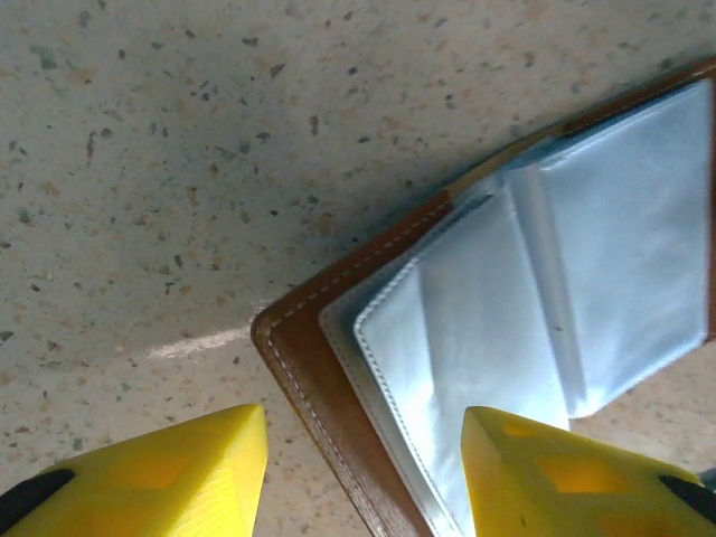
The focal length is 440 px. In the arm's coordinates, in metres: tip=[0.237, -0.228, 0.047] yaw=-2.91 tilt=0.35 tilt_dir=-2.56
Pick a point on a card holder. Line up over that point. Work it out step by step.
Card holder: pixel (313, 369)
Spot straight below the gripper: (356, 412)
Offset right in the image ≈ -0.009 m
Offset up in the image ≈ 0.012 m
Image right, in the arm's axes = (cos(yaw), sin(yaw)) = (cos(-2.91), sin(-2.91)) = (-0.973, -0.230)
Image up, in the arm's axes = (-sin(yaw), cos(yaw)) = (0.230, -0.973)
Move = offset right × image right + offset up × image up = -0.009 × (-0.973, -0.230) + 0.012 × (0.230, -0.973) = (0.012, -0.010) m
Goal = tip + move = (0.237, -0.228) + (0.012, -0.010) = (0.249, -0.238) m
Distance to move = √(0.012² + (-0.010)²) = 0.016 m
Already lined up (within 0.02 m)? 0.016 < 0.02, so yes
